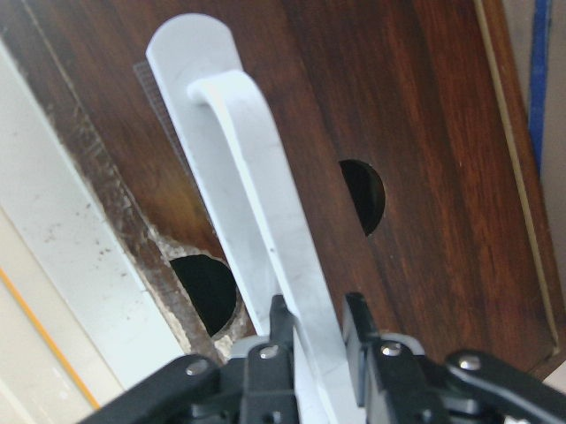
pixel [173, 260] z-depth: 0.160 m
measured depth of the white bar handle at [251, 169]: 0.132 m
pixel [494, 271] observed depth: 0.227 m
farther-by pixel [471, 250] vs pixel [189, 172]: 0.057 m
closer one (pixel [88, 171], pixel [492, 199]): pixel [88, 171]
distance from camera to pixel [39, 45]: 0.133 m
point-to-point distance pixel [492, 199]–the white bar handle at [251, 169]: 0.147 m
